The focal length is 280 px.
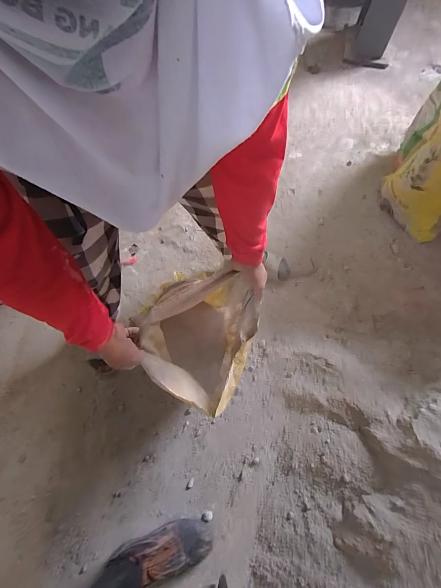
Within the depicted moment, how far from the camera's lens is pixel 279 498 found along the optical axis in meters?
0.85

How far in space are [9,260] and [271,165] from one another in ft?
1.10

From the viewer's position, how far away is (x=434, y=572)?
24.24 inches

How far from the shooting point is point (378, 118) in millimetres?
1502

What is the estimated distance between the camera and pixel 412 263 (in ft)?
3.75

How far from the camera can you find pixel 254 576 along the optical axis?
787 mm

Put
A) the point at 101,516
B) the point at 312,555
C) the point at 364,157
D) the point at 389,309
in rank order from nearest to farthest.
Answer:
1. the point at 312,555
2. the point at 101,516
3. the point at 389,309
4. the point at 364,157

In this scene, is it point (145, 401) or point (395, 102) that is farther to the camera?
point (395, 102)

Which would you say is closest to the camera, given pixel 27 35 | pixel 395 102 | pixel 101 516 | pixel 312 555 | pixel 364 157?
pixel 27 35

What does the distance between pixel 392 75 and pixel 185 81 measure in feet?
6.84

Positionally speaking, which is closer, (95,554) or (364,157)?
(95,554)

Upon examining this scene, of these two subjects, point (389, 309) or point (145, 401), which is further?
point (389, 309)

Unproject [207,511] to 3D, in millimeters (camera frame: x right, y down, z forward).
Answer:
(-40, 661, 845)

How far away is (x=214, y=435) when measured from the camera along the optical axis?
36.37 inches

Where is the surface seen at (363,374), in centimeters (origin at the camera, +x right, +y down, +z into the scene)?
(48.0, 27.1, 93.3)

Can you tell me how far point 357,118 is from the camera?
149.9cm

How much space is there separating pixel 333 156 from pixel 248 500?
1.49 meters

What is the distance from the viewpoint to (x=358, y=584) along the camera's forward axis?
0.67 metres

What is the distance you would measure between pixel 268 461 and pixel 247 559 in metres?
0.26

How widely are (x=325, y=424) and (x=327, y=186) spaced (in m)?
1.03

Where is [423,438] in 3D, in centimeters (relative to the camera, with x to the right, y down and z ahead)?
(53.3, 37.8, 73.0)

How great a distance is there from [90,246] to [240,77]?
0.52 m

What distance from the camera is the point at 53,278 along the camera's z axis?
343 mm
